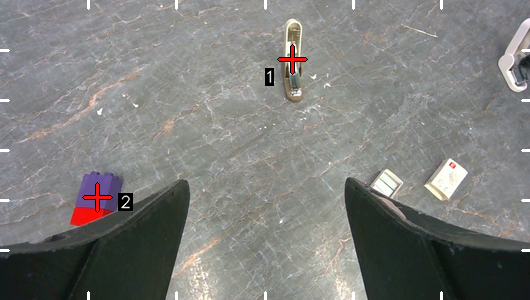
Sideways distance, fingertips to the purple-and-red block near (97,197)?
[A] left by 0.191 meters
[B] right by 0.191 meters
A
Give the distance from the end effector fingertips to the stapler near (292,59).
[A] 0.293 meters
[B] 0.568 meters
A
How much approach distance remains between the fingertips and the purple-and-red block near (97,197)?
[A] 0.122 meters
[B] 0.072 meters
B
